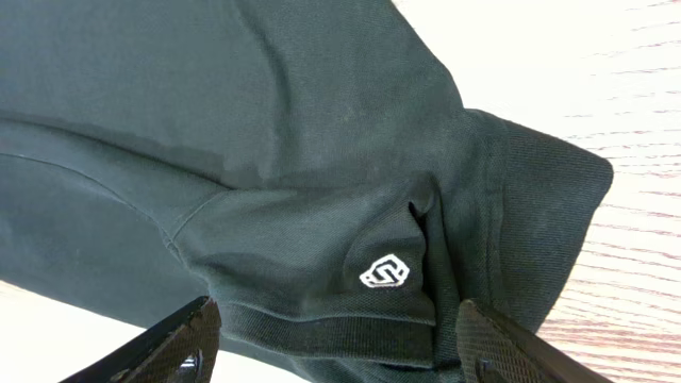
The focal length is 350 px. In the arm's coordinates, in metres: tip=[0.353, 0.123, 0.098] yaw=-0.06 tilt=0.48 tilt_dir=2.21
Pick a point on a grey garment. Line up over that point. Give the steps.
Grey garment: pixel (247, 148)
Going straight down, the gripper lands at: (390, 250)
Error right in the picture ≈ -0.096 m
Error up in the picture ≈ 0.052 m
Picture right, in the arm's axes = (cos(yaw), sin(yaw)) = (cos(-0.06), sin(-0.06)) = (0.998, -0.060)
Picture up, in the arm's axes = (-sin(yaw), cos(yaw)) = (0.060, 0.998)
Move = error right × picture right + error up × picture up = -0.096 × (0.998, -0.060) + 0.052 × (0.060, 0.998) = (-0.093, 0.058) m
New position = tip + move = (0.353, 0.123) + (-0.093, 0.058) = (0.260, 0.181) m
Distance to move = √((-0.093)² + 0.058²) = 0.110 m
Already lined up (within 0.02 m)? 0.110 ≥ 0.02, so no
